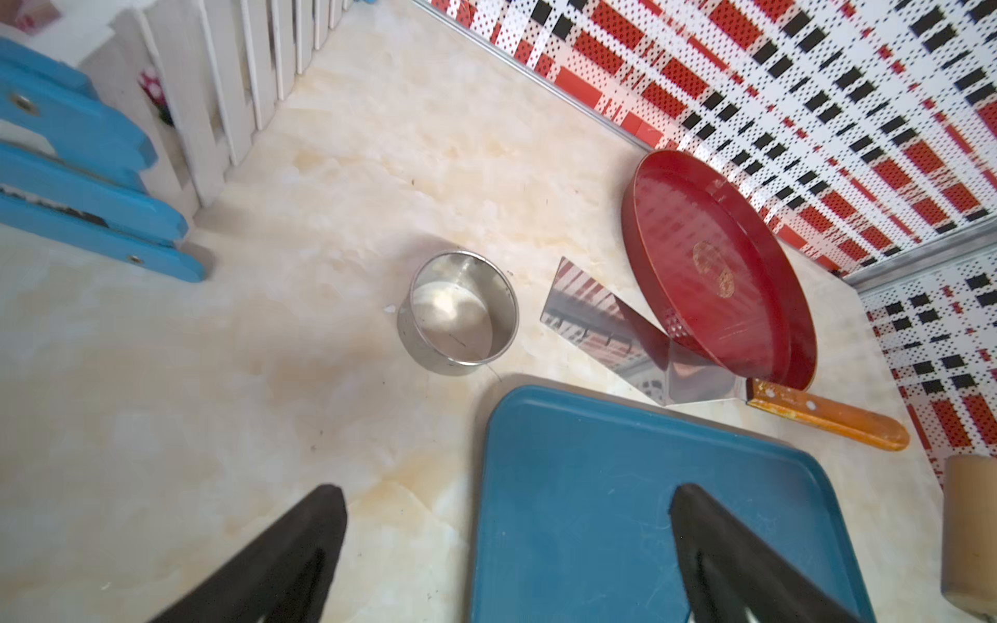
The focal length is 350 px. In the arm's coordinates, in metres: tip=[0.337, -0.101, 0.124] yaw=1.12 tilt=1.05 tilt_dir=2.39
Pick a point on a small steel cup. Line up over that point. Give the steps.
Small steel cup: pixel (458, 312)
Going straight down, the gripper lands at: (402, 511)
Error right in the picture ~ 0.023 m
Error up in the picture ~ 0.116 m
Picture right, in the arm's axes = (cos(yaw), sin(yaw)) = (cos(1.12), sin(1.12)) = (0.436, 0.900)
Picture up, in the arm's axes = (-sin(yaw), cos(yaw)) = (-0.900, 0.436)
Move = error right * picture right + error up * picture up = 0.023 * (0.436, 0.900) + 0.116 * (-0.900, 0.436) = (-0.094, 0.071) m
Goal = tip + move = (0.337, -0.101) + (-0.094, 0.071) = (0.243, -0.030) m
Length of the move = sqrt((-0.094)**2 + 0.071**2) = 0.118 m
Lined up before moving (within 0.02 m)? 0.118 >= 0.02, so no
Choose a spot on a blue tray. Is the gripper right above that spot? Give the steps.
Blue tray: pixel (587, 461)
Going straight down, the gripper lands at: (402, 511)
Error right in the picture ~ 0.122 m
Error up in the picture ~ 0.029 m
Picture right, in the arm's axes = (cos(yaw), sin(yaw)) = (cos(1.12), sin(1.12)) = (0.436, 0.900)
Picture up, in the arm's axes = (-sin(yaw), cos(yaw)) = (-0.900, 0.436)
Move = error right * picture right + error up * picture up = 0.122 * (0.436, 0.900) + 0.029 * (-0.900, 0.436) = (0.027, 0.122) m
Goal = tip + move = (0.337, -0.101) + (0.027, 0.122) = (0.364, 0.021) m
Length of the move = sqrt(0.027**2 + 0.122**2) = 0.125 m
Lined up (within 0.02 m)? 0.125 >= 0.02, so no
